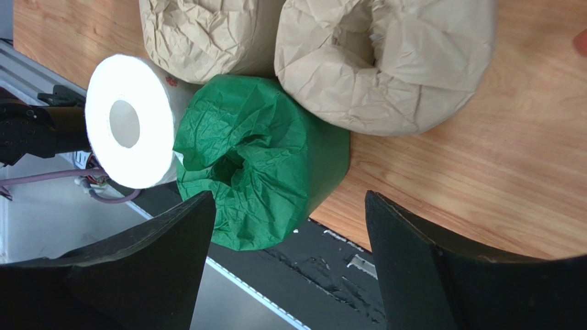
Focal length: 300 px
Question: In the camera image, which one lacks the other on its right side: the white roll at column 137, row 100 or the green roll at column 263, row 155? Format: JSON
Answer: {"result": "the green roll"}

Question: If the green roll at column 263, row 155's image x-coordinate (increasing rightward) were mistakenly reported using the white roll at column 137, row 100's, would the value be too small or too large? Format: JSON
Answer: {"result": "too small"}

